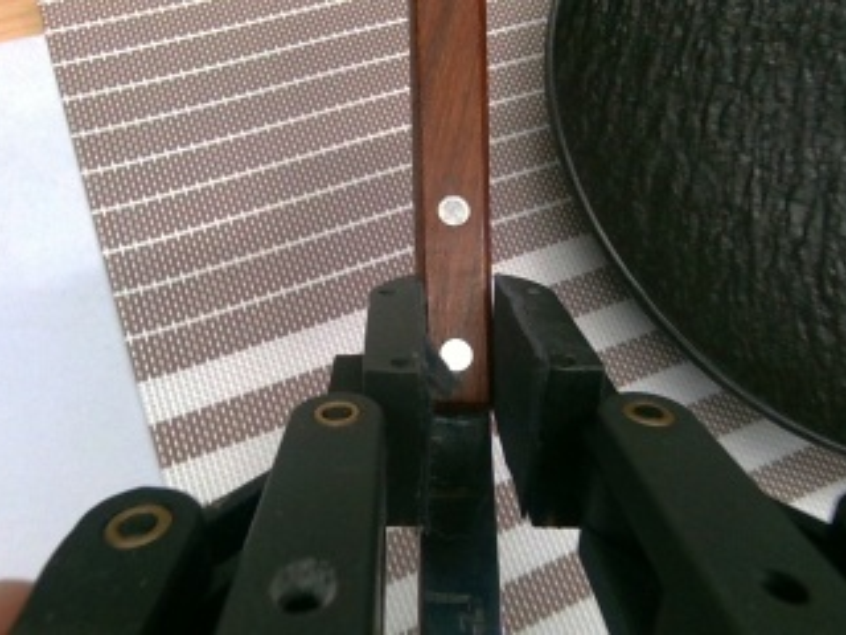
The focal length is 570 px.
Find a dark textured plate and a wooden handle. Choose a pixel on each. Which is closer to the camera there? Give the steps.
Dark textured plate: at (754, 117), depth: about 17.8 cm
Wooden handle: at (442, 144), depth: about 10.5 cm
Depths: 10.5 < 17.8
Closer to the camera: wooden handle
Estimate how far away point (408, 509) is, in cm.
8.1
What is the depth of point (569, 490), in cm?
8.2
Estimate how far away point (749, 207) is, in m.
0.169
